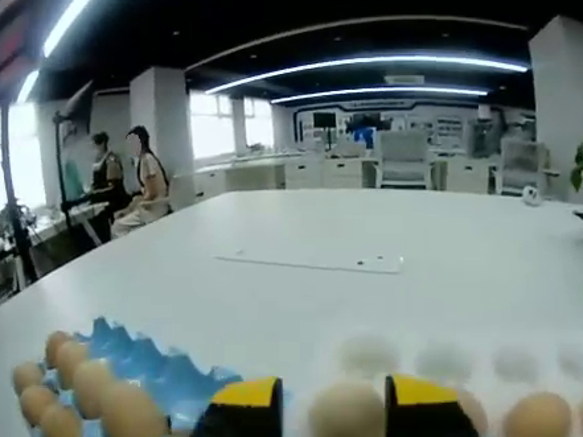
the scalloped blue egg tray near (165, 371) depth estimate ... 6.8 in.
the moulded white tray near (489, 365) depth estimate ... 5.8 in.
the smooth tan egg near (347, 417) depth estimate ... 4.1 in.
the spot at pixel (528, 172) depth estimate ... 68.9 in.
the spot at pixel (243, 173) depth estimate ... 128.9 in.
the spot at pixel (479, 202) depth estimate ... 25.0 in.
